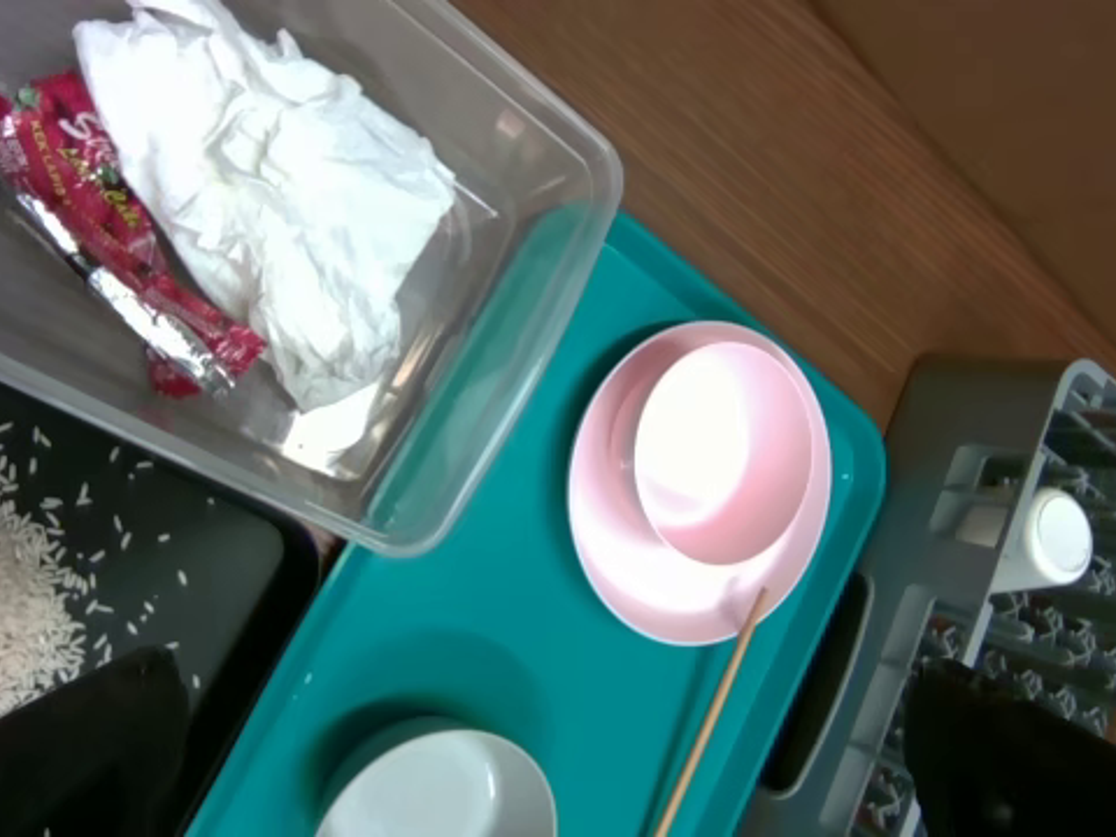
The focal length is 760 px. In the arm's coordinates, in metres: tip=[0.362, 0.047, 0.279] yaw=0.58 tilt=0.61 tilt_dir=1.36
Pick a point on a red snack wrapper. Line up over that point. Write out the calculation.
Red snack wrapper: pixel (43, 138)
Going straight down, the gripper lands at: (290, 485)
Offset right in the picture ≈ -0.084 m
Offset up in the picture ≈ 0.128 m
Picture right, in the arm's axes = (cos(yaw), sin(yaw)) = (cos(0.58), sin(0.58)) = (0.836, 0.548)
Picture up, in the arm's axes = (-sin(yaw), cos(yaw)) = (-0.548, 0.836)
Move = offset right · picture right + offset up · picture up = -0.084 · (0.836, 0.548) + 0.128 · (-0.548, 0.836) = (-0.140, 0.061) m
Target = tip + move = (0.362, 0.047) + (-0.140, 0.061) = (0.222, 0.108) m
Length of the move = √((-0.140)² + 0.061²) = 0.153 m
Lined up already (within 0.02 m)? 0.153 ≥ 0.02, so no
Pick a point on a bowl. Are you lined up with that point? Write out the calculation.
Bowl: pixel (435, 780)
Going straight down, the gripper lands at: (290, 485)
Offset right in the picture ≈ 0.078 m
Offset up in the picture ≈ -0.162 m
Picture right, in the arm's axes = (cos(yaw), sin(yaw)) = (cos(0.58), sin(0.58)) = (0.836, 0.548)
Picture up, in the arm's axes = (-sin(yaw), cos(yaw)) = (-0.548, 0.836)
Move = offset right · picture right + offset up · picture up = 0.078 · (0.836, 0.548) + (-0.162) · (-0.548, 0.836) = (0.154, -0.093) m
Target = tip + move = (0.362, 0.047) + (0.154, -0.093) = (0.516, -0.046) m
Length of the move = √(0.154² + (-0.093)²) = 0.180 m
Lined up (within 0.02 m)? 0.180 ≥ 0.02, so no
